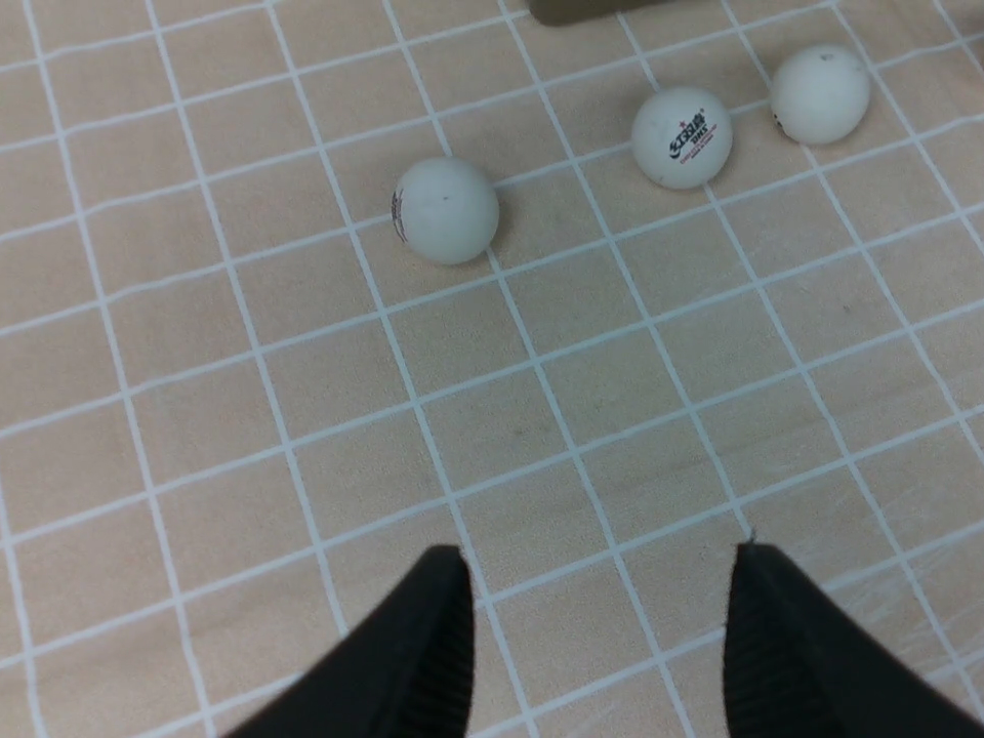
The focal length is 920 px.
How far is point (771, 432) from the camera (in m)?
0.350
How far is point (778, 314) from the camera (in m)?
0.368
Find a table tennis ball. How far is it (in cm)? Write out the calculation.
Location: (683, 134)
Edge pixels: (682, 87), (682, 189)
Apparent span = 189 - 87 = 102 px
Real span ≈ 3.8 cm
Depth = focal length · real span / apparent span = 920 · 3.8 / 102 = 34.3 cm
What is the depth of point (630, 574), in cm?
32.7
